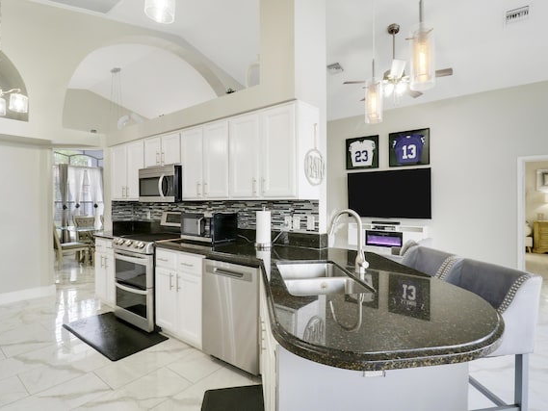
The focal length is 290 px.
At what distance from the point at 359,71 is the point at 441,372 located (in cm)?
488

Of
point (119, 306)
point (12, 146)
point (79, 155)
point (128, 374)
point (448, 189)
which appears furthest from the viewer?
point (79, 155)

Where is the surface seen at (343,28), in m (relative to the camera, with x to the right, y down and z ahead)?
(0.95, -2.40, 3.95)

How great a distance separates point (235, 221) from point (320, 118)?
4.49ft

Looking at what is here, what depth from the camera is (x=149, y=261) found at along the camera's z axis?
3.06 metres

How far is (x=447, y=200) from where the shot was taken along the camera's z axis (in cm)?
530

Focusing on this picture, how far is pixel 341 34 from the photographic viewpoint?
4.07 meters

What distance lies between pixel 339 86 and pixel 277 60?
10.9 ft

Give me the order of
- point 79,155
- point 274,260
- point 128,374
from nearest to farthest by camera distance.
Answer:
1. point 274,260
2. point 128,374
3. point 79,155

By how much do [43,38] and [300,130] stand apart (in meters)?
3.74

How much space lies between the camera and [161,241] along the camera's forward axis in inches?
123

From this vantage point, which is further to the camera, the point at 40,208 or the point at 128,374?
the point at 40,208

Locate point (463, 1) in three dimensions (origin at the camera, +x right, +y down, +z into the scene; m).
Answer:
(2.23, -2.39, 3.35)

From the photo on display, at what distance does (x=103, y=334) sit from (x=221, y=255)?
5.92 feet

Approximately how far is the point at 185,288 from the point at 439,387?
2198mm

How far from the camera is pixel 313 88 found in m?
2.63

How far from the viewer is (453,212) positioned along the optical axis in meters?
5.23

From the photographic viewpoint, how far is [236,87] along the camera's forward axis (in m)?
5.23

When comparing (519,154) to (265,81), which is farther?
(519,154)

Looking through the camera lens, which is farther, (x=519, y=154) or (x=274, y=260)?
(x=519, y=154)

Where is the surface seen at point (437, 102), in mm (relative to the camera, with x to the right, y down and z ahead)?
(3076, -1933, 5383)

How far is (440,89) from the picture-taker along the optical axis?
16.9 feet

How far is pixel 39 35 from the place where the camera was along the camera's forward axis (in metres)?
3.85
